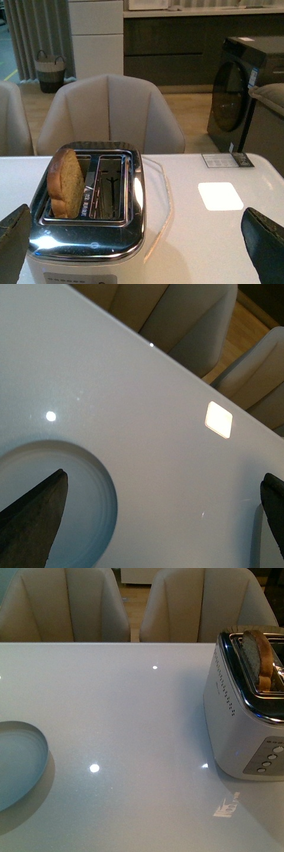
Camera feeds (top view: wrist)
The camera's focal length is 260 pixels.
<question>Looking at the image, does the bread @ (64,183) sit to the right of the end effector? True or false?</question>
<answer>false</answer>
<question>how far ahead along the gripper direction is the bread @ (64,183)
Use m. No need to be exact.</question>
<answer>Estimated 0.20 metres.</answer>
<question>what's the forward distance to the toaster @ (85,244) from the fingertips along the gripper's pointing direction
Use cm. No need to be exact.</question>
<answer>The toaster @ (85,244): 12 centimetres.</answer>
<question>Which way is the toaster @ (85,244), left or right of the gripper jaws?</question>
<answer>The toaster @ (85,244)? left.</answer>
